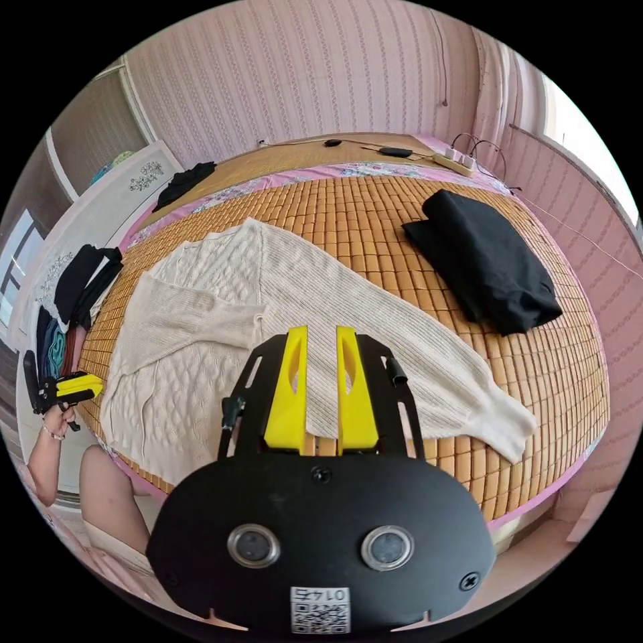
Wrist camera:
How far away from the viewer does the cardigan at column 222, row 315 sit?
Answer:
~27 centimeters
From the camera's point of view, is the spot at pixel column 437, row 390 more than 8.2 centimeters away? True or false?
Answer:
True
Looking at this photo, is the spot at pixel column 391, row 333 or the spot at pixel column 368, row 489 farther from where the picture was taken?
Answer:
The spot at pixel column 391, row 333
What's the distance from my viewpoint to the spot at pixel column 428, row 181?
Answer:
~42 centimeters
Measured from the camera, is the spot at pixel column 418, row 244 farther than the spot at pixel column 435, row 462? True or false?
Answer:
True
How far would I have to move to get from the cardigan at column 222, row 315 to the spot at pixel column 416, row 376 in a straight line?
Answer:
~29 centimeters
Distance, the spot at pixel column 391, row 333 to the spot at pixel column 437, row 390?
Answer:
~9 centimeters
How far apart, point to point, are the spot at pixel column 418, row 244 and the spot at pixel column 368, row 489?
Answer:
~34 centimeters
